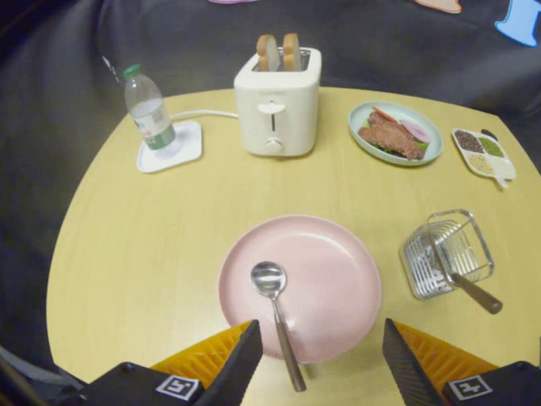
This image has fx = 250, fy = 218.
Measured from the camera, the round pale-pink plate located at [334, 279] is 12.1 inches away.
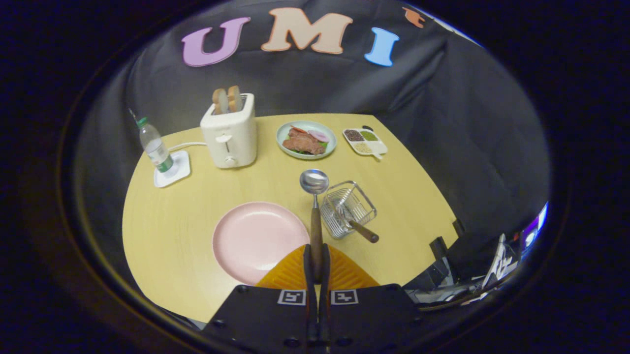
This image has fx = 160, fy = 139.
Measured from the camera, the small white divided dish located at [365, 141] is 23.8 inches away.
